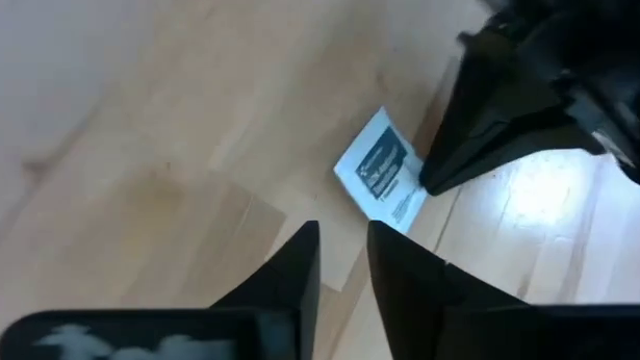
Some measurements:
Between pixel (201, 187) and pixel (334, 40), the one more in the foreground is pixel (201, 187).
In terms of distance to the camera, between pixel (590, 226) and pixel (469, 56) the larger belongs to pixel (590, 226).
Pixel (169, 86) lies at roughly 13.9 centimetres from the camera.
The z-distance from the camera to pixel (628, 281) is 27.5 centimetres.
